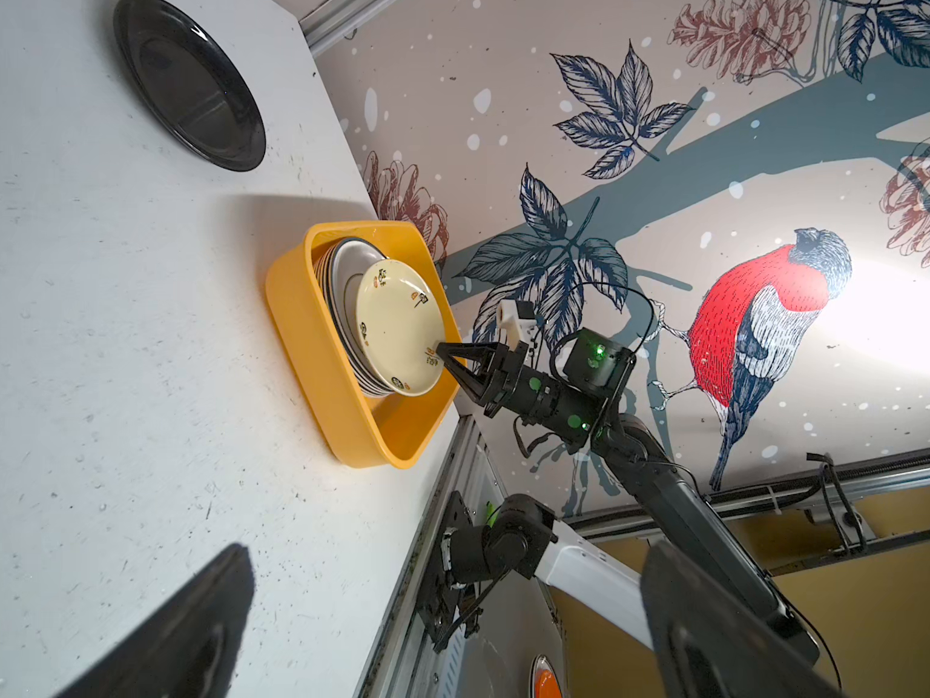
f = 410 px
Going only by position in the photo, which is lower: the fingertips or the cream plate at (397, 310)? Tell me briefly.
In the photo, the fingertips appear lower than the cream plate at (397, 310).
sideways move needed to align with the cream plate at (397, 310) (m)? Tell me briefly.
From here, 0.053 m left.
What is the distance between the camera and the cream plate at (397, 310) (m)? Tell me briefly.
0.493 m.
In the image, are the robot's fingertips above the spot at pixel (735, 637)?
Yes.
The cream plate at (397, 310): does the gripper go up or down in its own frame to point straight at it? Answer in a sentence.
Move the gripper down.
